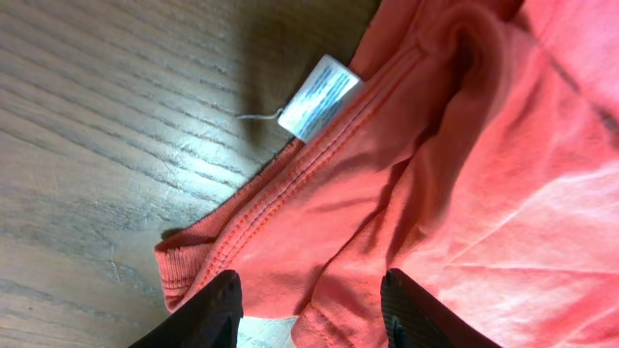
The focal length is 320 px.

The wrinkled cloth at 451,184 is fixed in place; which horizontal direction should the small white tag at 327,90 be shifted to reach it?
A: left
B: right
B
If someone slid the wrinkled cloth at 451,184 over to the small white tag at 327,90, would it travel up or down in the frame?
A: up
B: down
A
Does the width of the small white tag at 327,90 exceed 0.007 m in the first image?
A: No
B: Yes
B
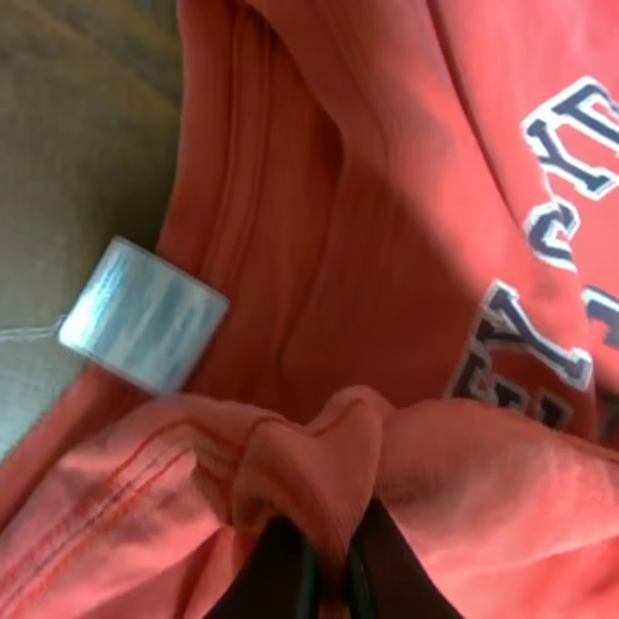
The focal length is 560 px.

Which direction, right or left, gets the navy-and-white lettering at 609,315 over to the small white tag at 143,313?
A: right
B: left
B
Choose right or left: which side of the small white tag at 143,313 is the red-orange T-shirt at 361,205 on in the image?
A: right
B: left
A
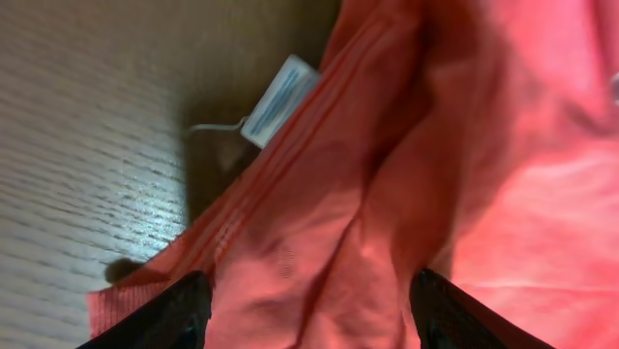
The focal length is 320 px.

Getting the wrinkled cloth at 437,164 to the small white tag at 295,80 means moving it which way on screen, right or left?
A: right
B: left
B
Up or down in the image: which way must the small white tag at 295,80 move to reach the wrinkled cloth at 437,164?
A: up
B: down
B
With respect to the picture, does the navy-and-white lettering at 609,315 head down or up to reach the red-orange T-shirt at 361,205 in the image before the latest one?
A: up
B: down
A
